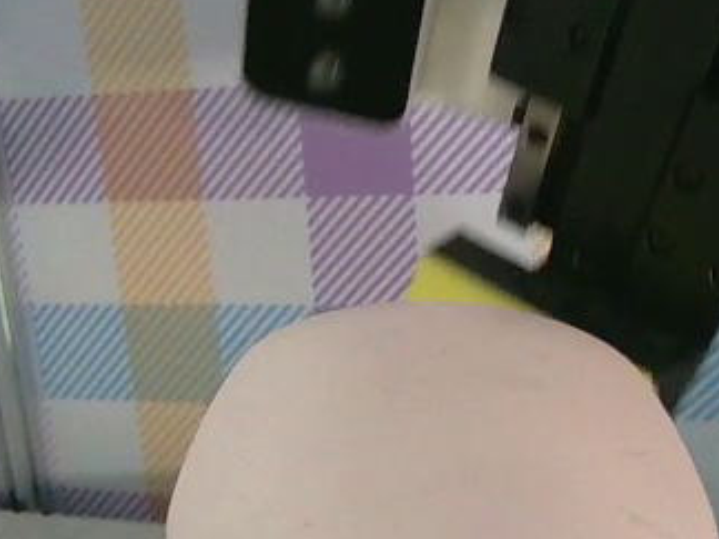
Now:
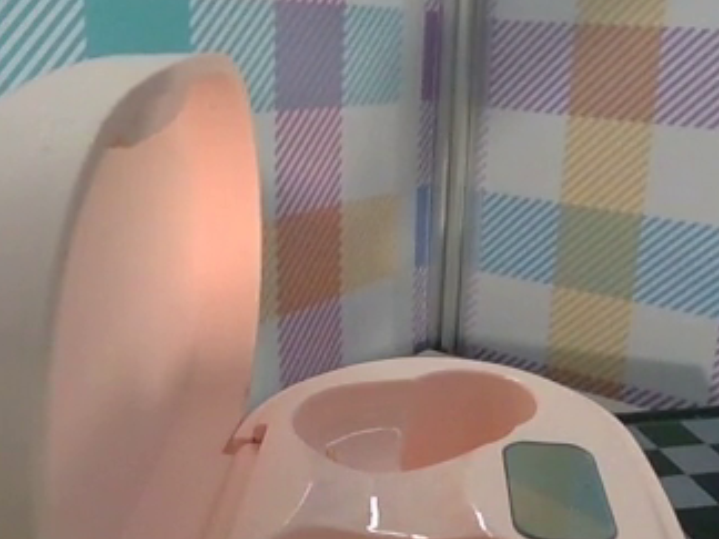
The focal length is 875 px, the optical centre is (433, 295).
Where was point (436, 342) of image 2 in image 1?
[8, 495]
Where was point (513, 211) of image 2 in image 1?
[71, 322]
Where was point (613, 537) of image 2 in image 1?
moved
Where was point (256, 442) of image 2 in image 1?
moved
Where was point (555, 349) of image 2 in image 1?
[155, 473]
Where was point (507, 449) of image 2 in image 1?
moved
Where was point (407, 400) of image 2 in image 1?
moved
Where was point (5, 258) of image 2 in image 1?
out of view
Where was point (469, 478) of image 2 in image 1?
moved
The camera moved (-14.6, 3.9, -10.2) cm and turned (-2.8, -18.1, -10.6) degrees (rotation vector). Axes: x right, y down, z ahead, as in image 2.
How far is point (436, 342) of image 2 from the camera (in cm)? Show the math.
Match in image 1: (8, 495)
Lens distortion: small
Corrected for the turn = (8, 495) rotated by (2.8, 18.1, 10.6) degrees = (292, 384)
Parallax in x = 292 - 436 = -144 px
Pixels from centre = 292 - 433 = -141 px
Depth = (focal length * move right - pixels from centre * move ahead) / parallax = (875 * (-14.6) - (-141) * (-10.2)) / (-144) = (-12775 - 1438.2) / (-144) = -14213.2 / (-144) = 98.7 cm
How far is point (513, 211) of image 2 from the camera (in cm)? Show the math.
Match in image 1: (71, 322)
Lens distortion: small
Corrected for the turn = (71, 322) rotated by (2.8, 18.1, 10.6) degrees = (369, 241)
Parallax in x = 369 - 513 = -144 px
Pixels from centre = 369 - 433 = -64 px
Depth = (focal length * move right - pixels from centre * move ahead) / parallax = (875 * (-14.6) - (-64) * (-10.2)) / (-144) = (-12775 - 652.8) / (-144) = -13427.8 / (-144) = 93.2 cm
